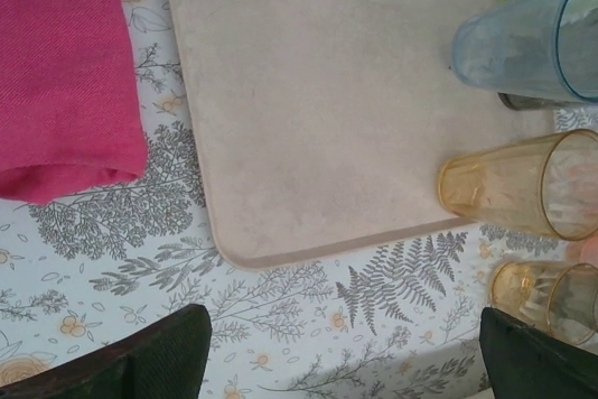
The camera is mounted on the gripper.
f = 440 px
(1) Would a gripper entering from the left border of the photo reach the pink cloth at (64, 129) sooner than one entering from the right border?
Solution: yes
(2) If this photo were printed and then turned round through a full circle, which side would the pink cloth at (64, 129) be on, right or left?
Solution: left
